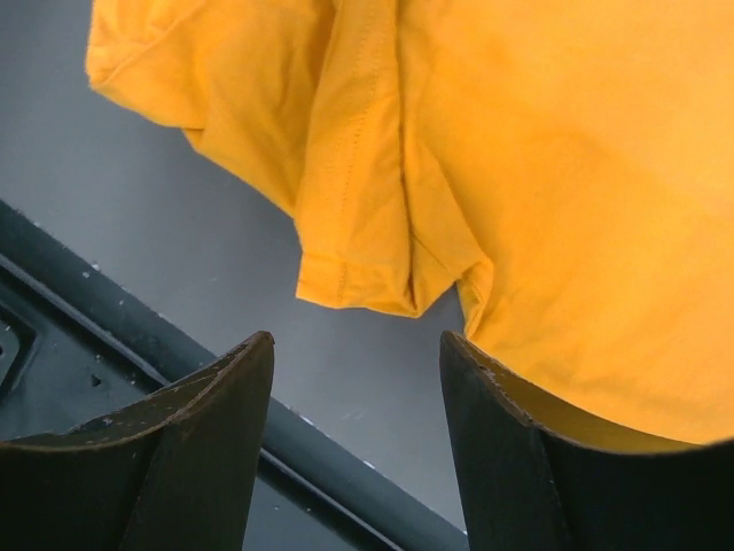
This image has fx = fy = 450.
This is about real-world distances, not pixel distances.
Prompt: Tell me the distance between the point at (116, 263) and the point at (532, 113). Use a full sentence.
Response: The segment joining the point at (116, 263) and the point at (532, 113) has a length of 21 cm.

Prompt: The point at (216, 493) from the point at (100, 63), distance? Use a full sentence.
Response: The straight-line distance between the point at (216, 493) and the point at (100, 63) is 19 cm.

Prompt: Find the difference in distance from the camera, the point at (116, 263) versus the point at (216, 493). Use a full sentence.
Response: Behind the point at (216, 493), at a greater camera distance, sits the point at (116, 263), by 14 cm.

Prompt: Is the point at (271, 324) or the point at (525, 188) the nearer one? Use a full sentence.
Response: Between the point at (271, 324) and the point at (525, 188), the one more in the foreground is the point at (525, 188).

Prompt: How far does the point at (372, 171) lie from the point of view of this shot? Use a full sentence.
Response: The depth at the point at (372, 171) is 18 cm.

